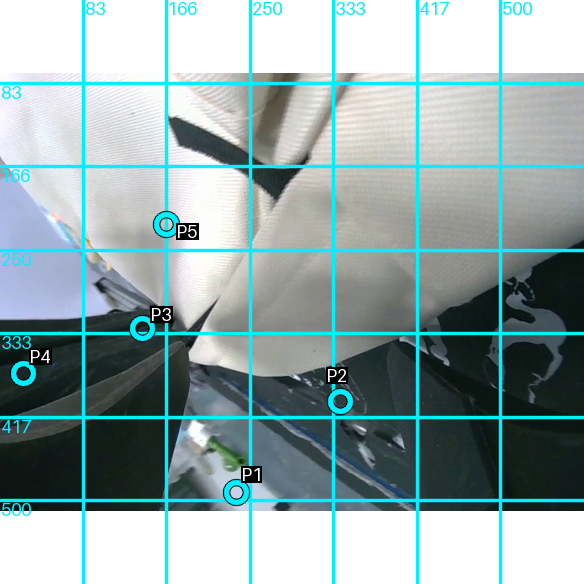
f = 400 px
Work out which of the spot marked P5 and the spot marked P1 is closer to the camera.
The spot marked P5.

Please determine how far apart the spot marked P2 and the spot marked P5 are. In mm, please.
154 millimeters.

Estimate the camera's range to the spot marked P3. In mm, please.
177 millimeters.

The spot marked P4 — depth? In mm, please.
148 millimeters.

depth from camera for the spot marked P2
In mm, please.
250 millimeters.

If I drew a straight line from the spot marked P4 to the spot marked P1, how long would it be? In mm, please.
894 millimeters.

